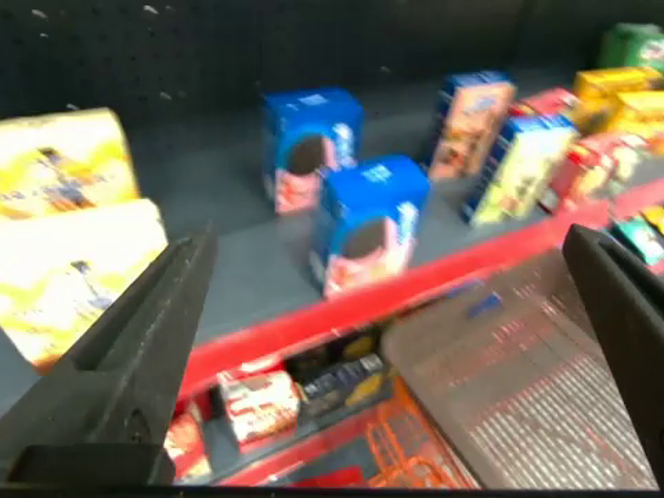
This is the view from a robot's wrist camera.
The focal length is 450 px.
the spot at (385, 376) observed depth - 93.0 cm
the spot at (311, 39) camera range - 64.9 cm
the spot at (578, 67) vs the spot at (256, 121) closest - the spot at (256, 121)
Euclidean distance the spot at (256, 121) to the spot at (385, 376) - 56.0 cm
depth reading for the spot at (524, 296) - 74.6 cm
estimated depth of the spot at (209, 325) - 47.0 cm
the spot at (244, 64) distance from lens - 63.0 cm
